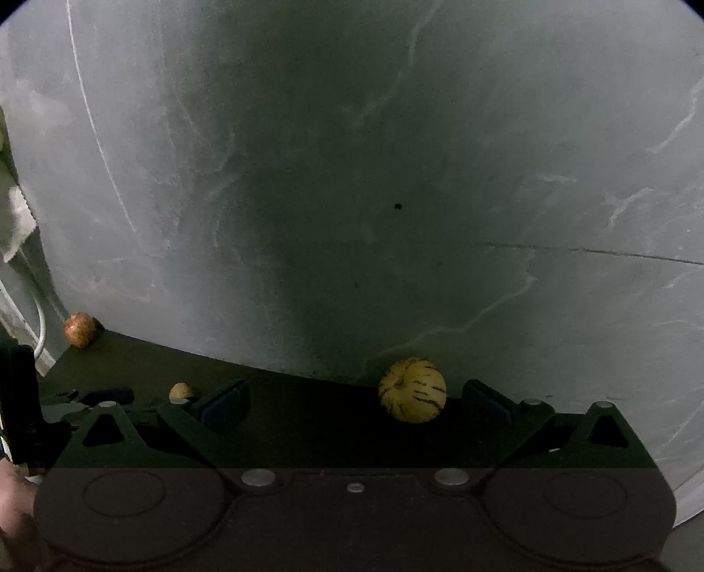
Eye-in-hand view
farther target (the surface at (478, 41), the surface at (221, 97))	The surface at (221, 97).
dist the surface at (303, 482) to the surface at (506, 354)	21.2 centimetres.
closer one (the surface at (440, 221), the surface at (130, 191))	The surface at (440, 221).
